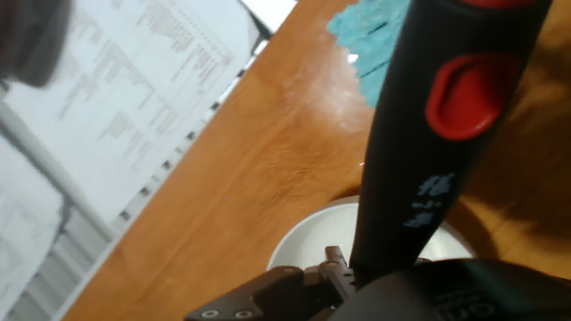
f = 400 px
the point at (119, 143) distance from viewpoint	18 inches
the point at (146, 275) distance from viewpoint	19 inches
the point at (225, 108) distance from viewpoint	16 inches
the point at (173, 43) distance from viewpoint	17 inches
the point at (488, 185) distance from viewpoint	14 inches
